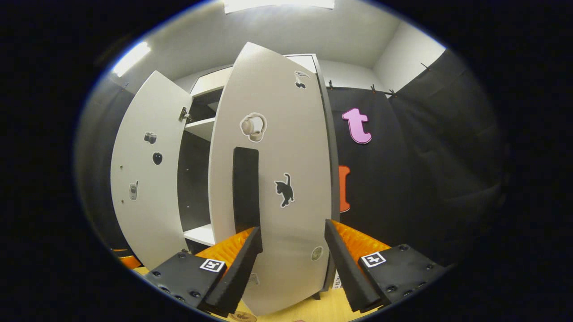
Input: Depth to point 186,141, please. Answer in meters.
Output: 0.476 metres
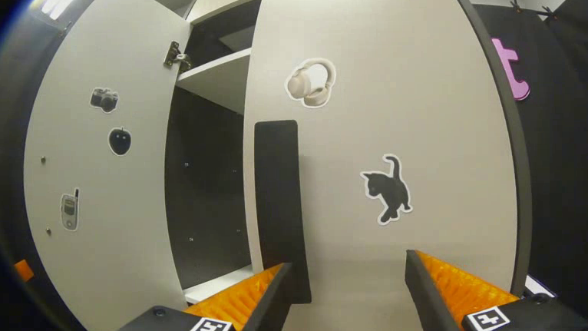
Input: Depth to point 497,142, please. Answer in meters.
Output: 0.178 metres
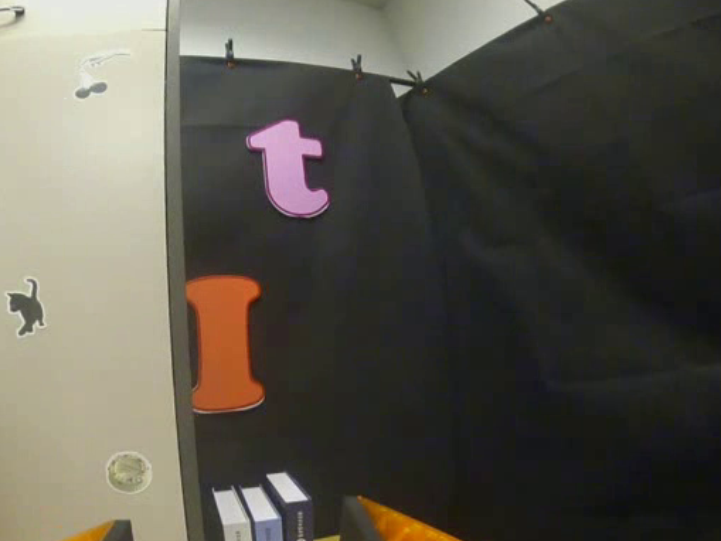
Input: Depth to point 503,485, please. Answer in meters.
Output: 0.953 metres
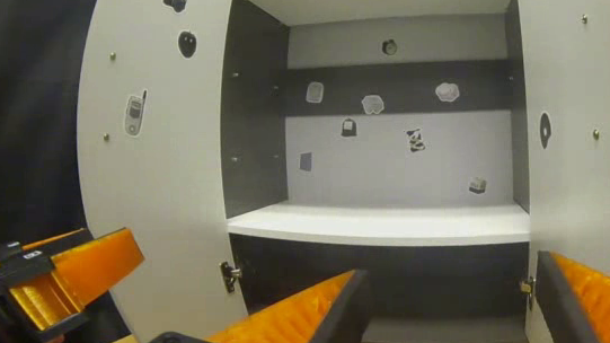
Input: Depth to point 355,221, please. Answer in meters.
Output: 0.638 metres
